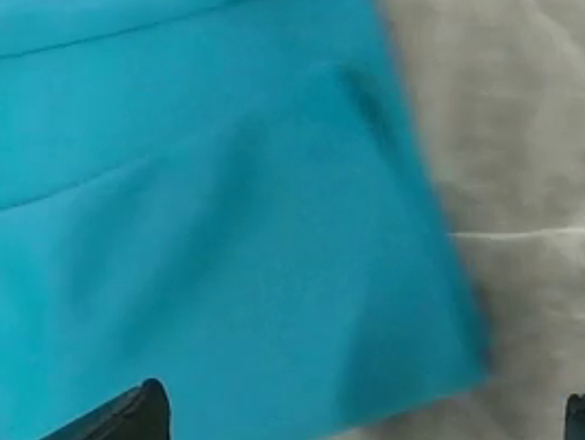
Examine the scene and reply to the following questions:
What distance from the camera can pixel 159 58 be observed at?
295 mm

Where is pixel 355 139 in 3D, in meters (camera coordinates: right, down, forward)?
(0.020, -0.024, 0.271)

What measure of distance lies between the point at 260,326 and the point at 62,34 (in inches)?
4.74

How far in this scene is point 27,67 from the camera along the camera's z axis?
0.995 feet

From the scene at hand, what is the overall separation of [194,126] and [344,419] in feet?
0.346

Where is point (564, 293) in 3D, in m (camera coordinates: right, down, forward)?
(0.082, 0.022, 0.253)

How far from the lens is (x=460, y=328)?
25.2 cm

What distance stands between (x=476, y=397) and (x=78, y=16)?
180mm

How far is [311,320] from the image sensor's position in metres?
0.260

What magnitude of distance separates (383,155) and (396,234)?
0.025 m

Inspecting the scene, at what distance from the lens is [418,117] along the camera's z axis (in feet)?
0.901

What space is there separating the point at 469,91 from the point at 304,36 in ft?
0.184

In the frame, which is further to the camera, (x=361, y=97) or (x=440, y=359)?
(x=361, y=97)

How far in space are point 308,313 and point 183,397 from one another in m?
0.046

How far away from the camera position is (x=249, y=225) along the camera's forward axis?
0.271 m

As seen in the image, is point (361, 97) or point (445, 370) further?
point (361, 97)

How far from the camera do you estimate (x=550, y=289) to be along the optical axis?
25.4cm

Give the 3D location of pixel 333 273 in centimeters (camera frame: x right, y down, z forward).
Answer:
(1.3, 1.7, 26.2)

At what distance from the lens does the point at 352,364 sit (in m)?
0.255

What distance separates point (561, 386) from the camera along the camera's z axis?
0.809 feet
